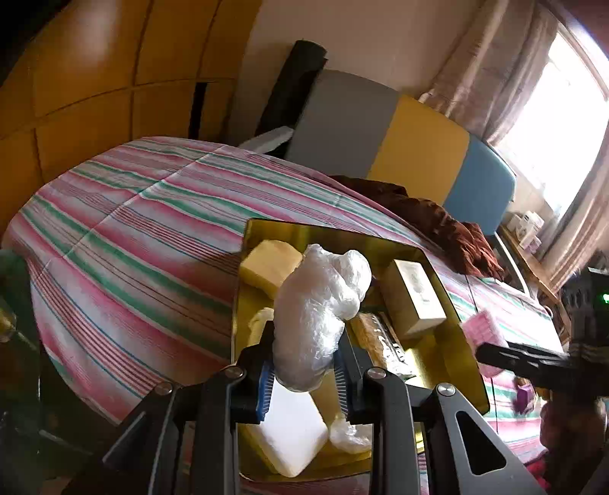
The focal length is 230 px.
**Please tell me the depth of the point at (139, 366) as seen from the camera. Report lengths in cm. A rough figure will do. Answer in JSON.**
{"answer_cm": 17}

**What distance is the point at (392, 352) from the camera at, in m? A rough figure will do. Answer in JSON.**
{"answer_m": 0.23}

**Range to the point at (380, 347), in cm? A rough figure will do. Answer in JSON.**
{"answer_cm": 23}

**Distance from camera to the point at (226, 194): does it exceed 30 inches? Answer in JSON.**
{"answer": false}

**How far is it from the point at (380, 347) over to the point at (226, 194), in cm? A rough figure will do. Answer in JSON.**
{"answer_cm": 35}

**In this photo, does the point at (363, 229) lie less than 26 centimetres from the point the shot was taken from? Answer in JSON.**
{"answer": false}

